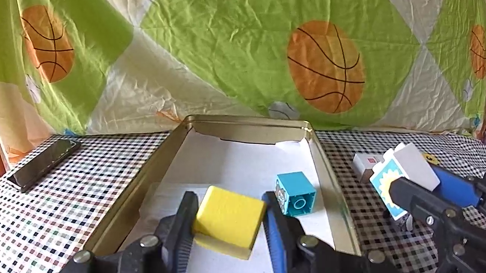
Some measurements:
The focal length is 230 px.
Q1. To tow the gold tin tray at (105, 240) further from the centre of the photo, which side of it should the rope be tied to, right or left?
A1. left

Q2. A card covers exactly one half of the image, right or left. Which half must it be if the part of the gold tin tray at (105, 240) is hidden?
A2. left

